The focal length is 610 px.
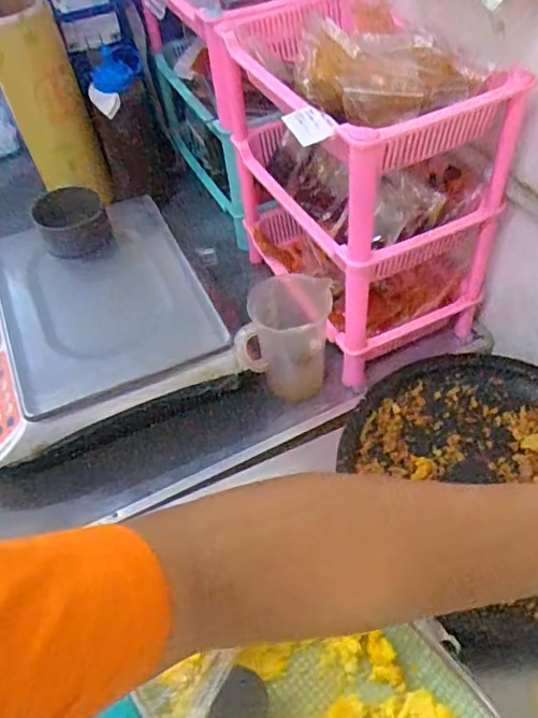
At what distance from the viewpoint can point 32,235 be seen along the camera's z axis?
2.540ft

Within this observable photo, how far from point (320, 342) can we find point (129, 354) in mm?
228

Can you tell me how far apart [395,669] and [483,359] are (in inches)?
12.90

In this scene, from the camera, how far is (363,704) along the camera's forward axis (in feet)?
1.673

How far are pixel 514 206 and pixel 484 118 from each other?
141 millimetres

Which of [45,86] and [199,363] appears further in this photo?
[45,86]

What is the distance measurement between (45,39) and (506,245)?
61.2cm

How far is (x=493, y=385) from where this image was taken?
657 millimetres

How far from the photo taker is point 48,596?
253 mm

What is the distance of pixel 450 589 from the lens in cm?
30.7

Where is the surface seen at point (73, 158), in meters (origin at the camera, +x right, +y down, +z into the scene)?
(-0.290, -0.299, 0.917)

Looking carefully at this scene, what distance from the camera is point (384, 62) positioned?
1.747 ft

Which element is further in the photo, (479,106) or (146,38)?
(146,38)

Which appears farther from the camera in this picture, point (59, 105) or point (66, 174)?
point (66, 174)

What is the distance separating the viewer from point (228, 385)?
0.717 m

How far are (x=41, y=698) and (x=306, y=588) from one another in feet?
0.409

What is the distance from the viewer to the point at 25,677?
23.4cm

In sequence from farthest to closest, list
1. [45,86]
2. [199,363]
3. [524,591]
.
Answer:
1. [45,86]
2. [199,363]
3. [524,591]

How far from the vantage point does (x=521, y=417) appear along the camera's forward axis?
63.9cm

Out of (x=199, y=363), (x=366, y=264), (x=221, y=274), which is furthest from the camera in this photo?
(x=221, y=274)

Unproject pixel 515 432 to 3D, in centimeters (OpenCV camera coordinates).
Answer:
(25.9, 7.7, 63.0)

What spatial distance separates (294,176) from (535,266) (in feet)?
1.022

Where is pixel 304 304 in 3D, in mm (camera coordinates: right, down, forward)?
(43, -65, 722)
